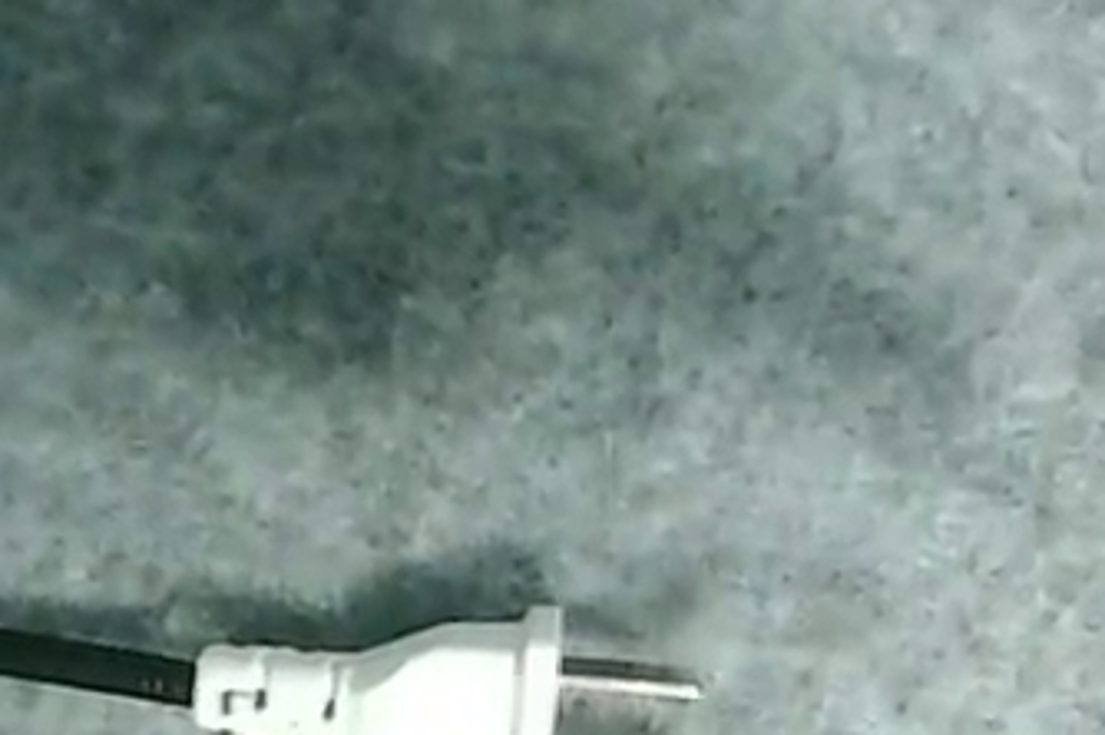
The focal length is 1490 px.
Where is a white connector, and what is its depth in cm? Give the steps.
Location: (454, 700)
Edge pixels: (242, 734), (689, 680)
Apparent size = √((689 - 242)² + (734 - 680)²) = 450 px
True size ≈ 5.0 cm
Depth = focal length · true size / apparent size = 1490 · 5.0 / 450 = 16.6 cm
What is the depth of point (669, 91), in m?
0.150
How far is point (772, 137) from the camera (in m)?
0.152
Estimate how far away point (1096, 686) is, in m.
0.168
